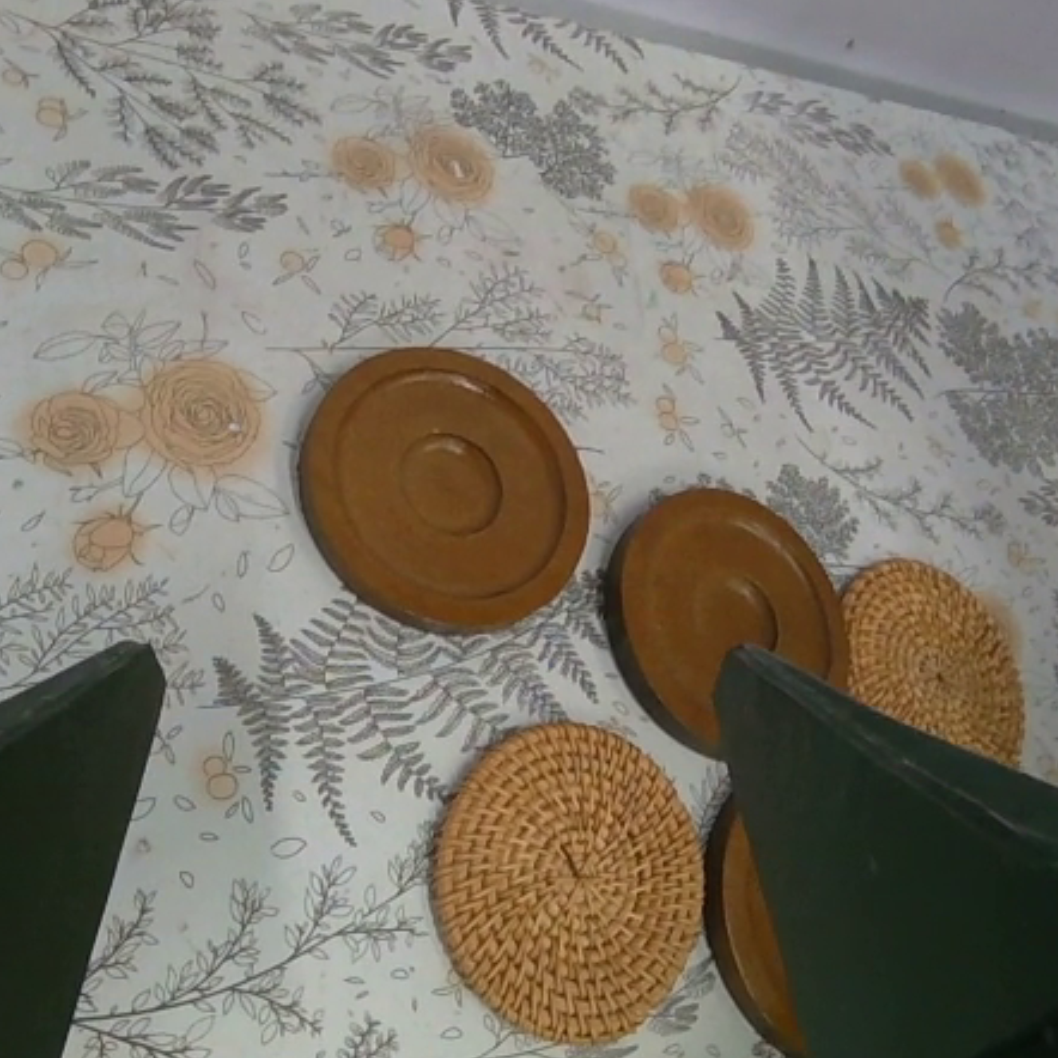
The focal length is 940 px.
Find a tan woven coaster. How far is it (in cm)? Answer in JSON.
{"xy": [566, 882], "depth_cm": 30.1}
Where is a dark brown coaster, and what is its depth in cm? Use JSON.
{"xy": [743, 939], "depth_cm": 31.4}
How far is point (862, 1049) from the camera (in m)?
0.099
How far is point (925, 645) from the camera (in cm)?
40.5
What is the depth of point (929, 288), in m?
0.514
